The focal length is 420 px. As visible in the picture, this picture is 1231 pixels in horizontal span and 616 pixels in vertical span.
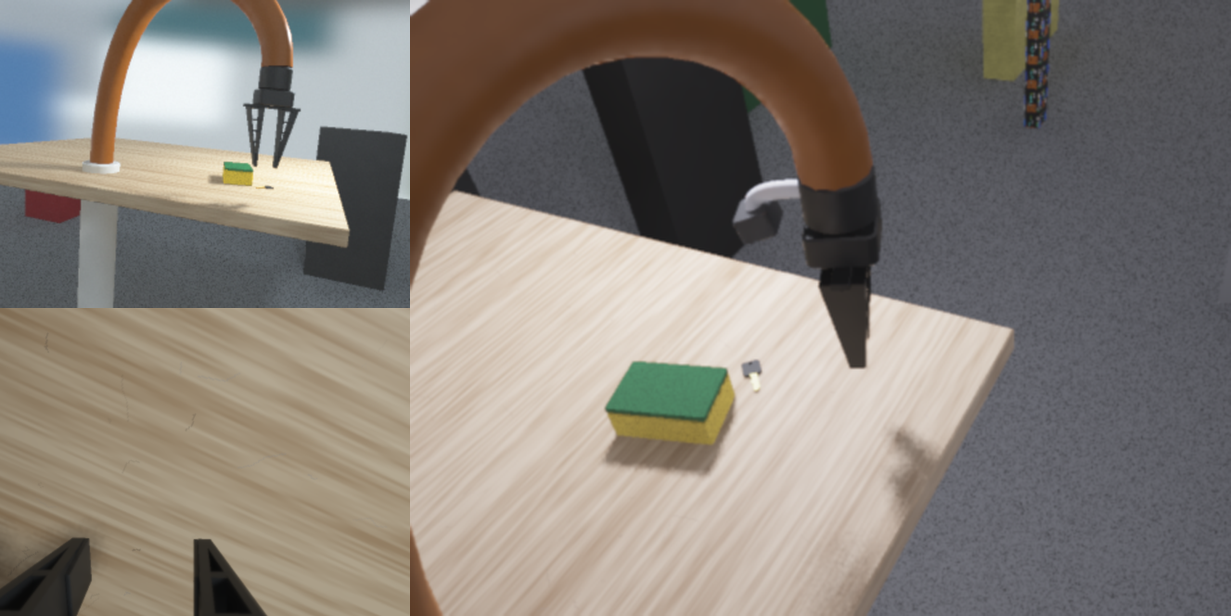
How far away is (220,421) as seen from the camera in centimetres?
19.5

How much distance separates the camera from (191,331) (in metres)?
0.185

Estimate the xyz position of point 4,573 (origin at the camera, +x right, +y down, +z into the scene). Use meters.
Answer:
(-0.105, 0.058, 0.214)

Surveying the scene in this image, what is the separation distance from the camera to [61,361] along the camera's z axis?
187 millimetres

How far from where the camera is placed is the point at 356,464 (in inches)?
7.95

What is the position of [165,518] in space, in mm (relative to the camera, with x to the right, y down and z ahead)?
(-20, 28, 207)

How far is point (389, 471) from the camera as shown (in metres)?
0.203

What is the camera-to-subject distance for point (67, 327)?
183 mm

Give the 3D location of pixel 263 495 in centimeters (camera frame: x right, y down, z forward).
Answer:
(2.8, 1.6, 20.5)

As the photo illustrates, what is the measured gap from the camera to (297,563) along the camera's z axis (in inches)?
8.46

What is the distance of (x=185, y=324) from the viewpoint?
0.604ft

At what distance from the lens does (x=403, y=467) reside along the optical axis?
20.3 centimetres
